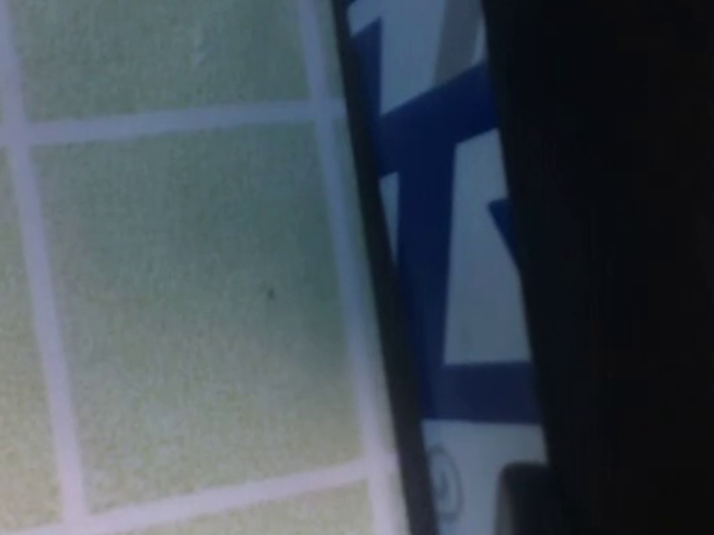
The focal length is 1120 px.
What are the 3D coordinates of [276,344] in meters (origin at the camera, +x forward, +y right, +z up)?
(0.144, -0.010, -0.010)

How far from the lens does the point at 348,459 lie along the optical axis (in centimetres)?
14.6

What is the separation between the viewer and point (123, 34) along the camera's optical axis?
0.140 m

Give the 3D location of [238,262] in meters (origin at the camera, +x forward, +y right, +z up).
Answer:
(0.143, -0.015, 0.001)

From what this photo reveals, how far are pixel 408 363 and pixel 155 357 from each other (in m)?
0.032

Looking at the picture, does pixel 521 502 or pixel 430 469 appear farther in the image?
pixel 430 469

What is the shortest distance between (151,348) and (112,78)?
0.109 feet

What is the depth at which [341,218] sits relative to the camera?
0.491ft

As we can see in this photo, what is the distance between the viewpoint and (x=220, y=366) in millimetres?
140

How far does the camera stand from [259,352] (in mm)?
143

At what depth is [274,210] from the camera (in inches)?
5.74

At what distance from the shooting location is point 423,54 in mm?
134

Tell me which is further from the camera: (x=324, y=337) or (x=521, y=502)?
(x=324, y=337)

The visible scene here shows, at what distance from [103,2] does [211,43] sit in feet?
0.046

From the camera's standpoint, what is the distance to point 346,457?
146mm

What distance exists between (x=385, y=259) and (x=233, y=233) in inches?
0.85

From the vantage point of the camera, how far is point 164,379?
137 mm

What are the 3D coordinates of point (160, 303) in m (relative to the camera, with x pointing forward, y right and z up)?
(0.138, -0.024, -0.004)

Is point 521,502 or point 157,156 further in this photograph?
point 157,156
